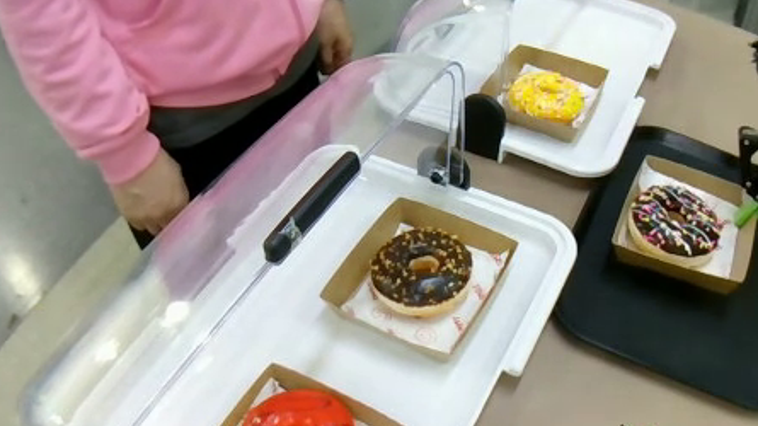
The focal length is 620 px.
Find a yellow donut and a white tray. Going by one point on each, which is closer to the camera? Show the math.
Yellow donut: at (547, 96), depth ~ 71.8 cm
White tray: at (612, 33), depth ~ 86.7 cm
Depths: 71.8 < 86.7
Closer: yellow donut
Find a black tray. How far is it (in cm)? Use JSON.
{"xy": [738, 345], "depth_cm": 53.3}
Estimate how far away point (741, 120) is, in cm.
75.7
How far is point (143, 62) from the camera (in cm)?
59.0
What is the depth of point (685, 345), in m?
0.535
